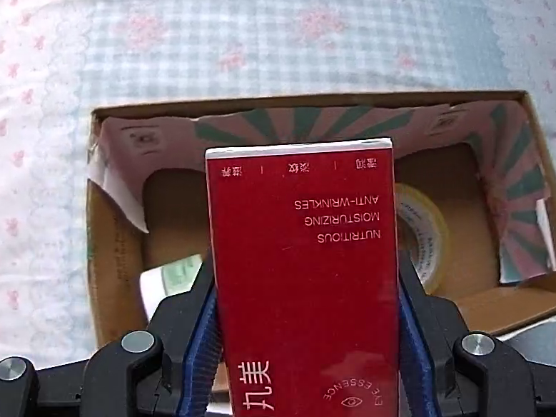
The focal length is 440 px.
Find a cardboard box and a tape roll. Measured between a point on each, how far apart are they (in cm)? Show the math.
Cardboard box: at (175, 217), depth ≈ 32.8 cm
Tape roll: at (417, 210), depth ≈ 33.2 cm
Difference in the image plane ≈ 18.7 cm
Depth difference = 33.2 - 32.8 = 0.4 cm
Straight-line distance = √(difference in the image plane² + depth difference²) = √(18.7² + 0.4²) = 18.7 cm
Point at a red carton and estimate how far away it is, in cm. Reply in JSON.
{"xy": [302, 220], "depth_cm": 9.3}
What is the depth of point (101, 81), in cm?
36.0
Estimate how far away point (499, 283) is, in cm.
35.2
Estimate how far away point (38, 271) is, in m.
0.295
